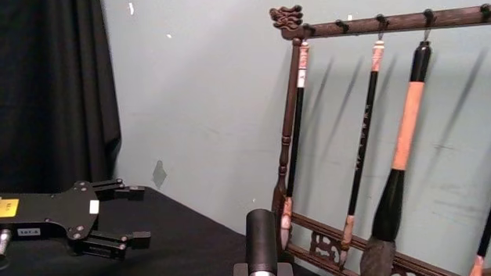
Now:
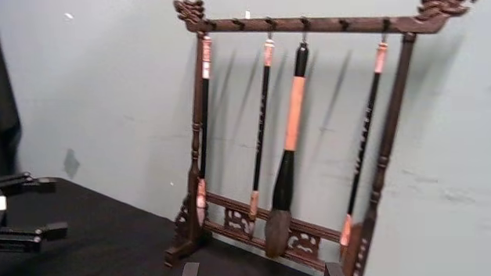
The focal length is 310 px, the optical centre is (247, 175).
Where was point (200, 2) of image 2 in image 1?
[299, 8]
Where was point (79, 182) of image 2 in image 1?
[165, 192]
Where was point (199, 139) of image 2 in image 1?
[288, 154]
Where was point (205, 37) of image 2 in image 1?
[303, 43]
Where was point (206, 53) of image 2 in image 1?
[302, 60]
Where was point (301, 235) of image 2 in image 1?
[407, 274]
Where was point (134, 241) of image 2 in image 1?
[212, 257]
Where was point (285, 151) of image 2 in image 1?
[392, 170]
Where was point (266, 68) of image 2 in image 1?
[373, 73]
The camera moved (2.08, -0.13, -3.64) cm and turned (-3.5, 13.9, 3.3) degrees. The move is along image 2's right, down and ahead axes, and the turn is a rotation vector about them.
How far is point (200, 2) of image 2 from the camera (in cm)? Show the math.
In image 1: (299, 8)
Lens distortion: small
Corrected for the turn = (299, 8) rotated by (3.5, -13.9, -3.3) degrees = (213, -17)
Parallax in y = -17 − 2 = -19 px
Pixels from centre = -17 − 175 = -192 px
Depth = (focal length × move down − pixels from centre × move ahead) / parallax = (310 × (-0.13) − (-192) × (-3.64)) / (-19) = (-40.3 − 698.88) / (-19) = -739.18 / (-19) = 38.9 cm
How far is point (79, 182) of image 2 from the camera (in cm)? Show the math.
In image 1: (165, 192)
Lens distortion: small
Corrected for the turn = (165, 192) rotated by (3.5, -13.9, -3.3) degrees = (78, 181)
Parallax in x = 78 − 79 = -1 px, too small to triangulate
Estimated depth ≈ 74.0 cm
